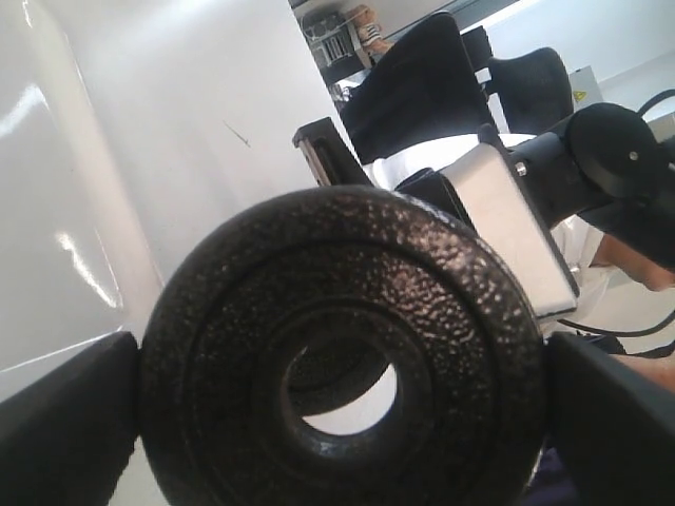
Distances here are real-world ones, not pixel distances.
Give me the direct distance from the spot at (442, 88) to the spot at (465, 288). 114.5cm
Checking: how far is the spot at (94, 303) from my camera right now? 24.2cm
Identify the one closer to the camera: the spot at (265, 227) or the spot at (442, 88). the spot at (265, 227)
